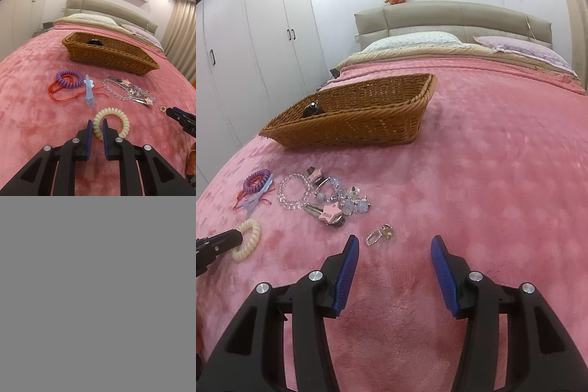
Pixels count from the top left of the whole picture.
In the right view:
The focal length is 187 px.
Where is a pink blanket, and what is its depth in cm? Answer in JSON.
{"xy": [518, 180], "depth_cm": 15.8}
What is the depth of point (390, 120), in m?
0.19
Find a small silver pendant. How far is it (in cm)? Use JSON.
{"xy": [380, 235], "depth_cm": 14.2}
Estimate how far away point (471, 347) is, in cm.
4.0
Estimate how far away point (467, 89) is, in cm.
39.8
